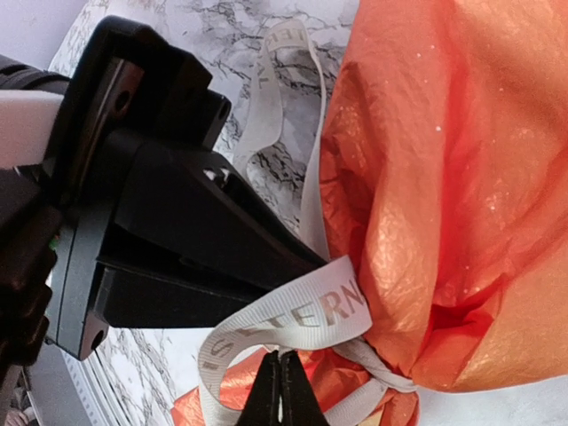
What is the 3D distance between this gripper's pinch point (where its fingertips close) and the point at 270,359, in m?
0.012

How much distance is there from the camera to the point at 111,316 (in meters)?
0.069

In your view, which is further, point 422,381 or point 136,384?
point 136,384

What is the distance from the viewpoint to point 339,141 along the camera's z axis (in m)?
0.110

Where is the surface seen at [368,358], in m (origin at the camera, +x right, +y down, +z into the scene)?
(0.033, 0.052, 0.096)

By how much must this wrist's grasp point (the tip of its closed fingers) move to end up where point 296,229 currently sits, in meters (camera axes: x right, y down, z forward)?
(0.009, -0.042, 0.059)

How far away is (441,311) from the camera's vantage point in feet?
0.315

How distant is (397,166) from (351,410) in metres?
0.084

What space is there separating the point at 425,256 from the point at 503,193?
0.042 meters

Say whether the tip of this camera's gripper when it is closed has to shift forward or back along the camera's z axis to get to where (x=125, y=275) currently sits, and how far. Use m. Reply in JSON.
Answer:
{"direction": "back", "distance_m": 0.027}

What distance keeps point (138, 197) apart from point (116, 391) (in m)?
0.276

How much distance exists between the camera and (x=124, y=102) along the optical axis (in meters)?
0.071

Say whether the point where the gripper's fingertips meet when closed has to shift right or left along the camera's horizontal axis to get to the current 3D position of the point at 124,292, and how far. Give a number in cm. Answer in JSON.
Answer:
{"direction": "left", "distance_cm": 3.9}

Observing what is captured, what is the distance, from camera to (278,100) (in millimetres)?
165

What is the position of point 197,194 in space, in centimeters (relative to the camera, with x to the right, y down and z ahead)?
(-1.8, -0.4, 6.7)

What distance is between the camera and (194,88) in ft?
0.300

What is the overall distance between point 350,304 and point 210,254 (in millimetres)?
45

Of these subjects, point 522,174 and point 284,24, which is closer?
point 522,174

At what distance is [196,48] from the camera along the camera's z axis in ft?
0.692

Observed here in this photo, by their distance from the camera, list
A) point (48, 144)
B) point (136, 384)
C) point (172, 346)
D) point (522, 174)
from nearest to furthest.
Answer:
point (48, 144)
point (522, 174)
point (172, 346)
point (136, 384)

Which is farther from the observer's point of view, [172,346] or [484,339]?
[172,346]

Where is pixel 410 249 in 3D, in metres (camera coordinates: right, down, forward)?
(0.040, 0.012, 0.084)

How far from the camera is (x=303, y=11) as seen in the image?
16.4cm

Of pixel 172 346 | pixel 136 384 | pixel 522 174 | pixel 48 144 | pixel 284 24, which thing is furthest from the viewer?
pixel 136 384

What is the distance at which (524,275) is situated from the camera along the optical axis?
0.064 meters

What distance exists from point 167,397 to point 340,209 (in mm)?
197

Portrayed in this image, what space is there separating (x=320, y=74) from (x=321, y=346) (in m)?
0.129
